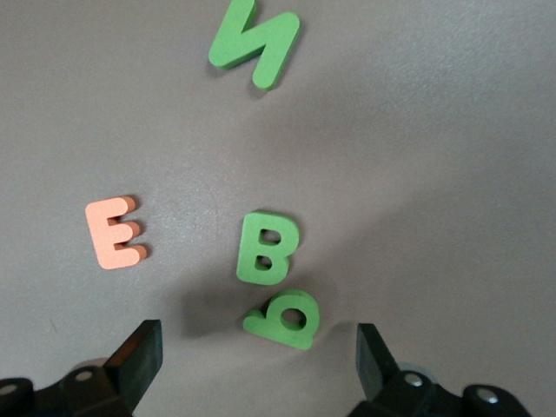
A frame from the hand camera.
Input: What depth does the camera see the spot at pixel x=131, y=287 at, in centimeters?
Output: 16.2 centimeters
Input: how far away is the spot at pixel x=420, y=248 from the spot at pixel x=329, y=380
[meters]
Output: 0.077 meters
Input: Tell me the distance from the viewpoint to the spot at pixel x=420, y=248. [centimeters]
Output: 15.1 centimeters
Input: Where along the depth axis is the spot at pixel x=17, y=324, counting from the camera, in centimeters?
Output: 16.8 centimeters
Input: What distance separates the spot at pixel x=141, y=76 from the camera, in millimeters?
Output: 149 millimeters
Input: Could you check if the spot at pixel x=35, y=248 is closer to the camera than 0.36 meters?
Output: yes
